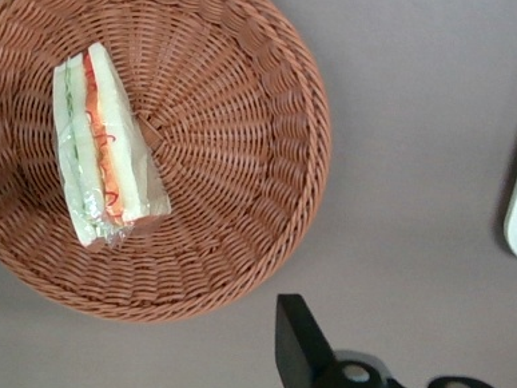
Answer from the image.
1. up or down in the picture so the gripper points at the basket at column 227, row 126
Should be up.
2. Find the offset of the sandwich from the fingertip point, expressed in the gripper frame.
It's 48 millimetres left, 11 millimetres up and 194 millimetres forward.
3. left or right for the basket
The answer is right.
